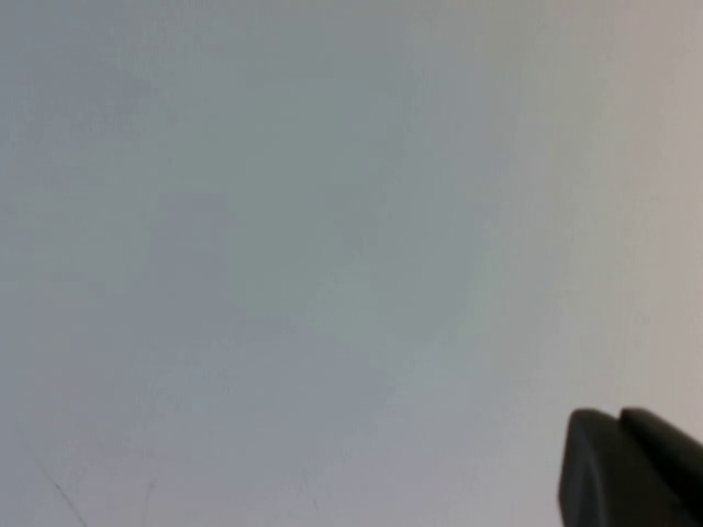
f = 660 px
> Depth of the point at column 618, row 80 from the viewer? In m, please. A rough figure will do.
0.40 m
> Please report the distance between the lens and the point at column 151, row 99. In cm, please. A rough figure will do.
35 cm
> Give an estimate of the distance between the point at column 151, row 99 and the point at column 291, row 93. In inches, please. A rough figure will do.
3 in
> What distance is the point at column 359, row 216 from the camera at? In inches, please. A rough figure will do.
15 in
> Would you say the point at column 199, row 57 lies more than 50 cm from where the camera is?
No
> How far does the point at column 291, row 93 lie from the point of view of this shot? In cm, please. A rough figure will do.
36 cm
